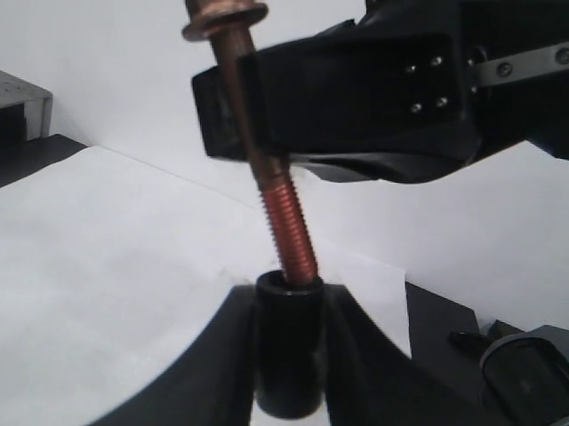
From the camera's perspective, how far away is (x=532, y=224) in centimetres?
61.2

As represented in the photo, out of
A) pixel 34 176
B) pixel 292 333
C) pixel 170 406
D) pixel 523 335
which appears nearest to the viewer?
pixel 170 406

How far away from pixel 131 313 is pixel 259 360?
0.400 meters

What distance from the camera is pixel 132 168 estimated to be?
2.355 feet

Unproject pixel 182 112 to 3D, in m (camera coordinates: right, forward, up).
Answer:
(-0.158, 0.679, 0.127)

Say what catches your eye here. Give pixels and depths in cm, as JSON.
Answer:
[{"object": "bolt", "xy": [284, 222], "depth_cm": 10.9}, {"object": "sleeve", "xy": [288, 311], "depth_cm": 10.3}]

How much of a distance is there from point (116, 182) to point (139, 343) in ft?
0.999

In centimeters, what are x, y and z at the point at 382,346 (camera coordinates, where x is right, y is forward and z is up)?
(1.9, 8.4, -2.9)

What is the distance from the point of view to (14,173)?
61.4cm

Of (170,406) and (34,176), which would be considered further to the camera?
(34,176)

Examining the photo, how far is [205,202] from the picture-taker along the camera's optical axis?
2.301ft

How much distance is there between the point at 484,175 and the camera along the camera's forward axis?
60.2cm

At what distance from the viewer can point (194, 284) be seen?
534 mm

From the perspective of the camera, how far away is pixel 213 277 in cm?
55.7

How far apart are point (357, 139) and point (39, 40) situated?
0.734 meters

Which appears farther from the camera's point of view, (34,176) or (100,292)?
(34,176)

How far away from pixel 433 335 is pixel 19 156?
0.644m

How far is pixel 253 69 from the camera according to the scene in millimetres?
108
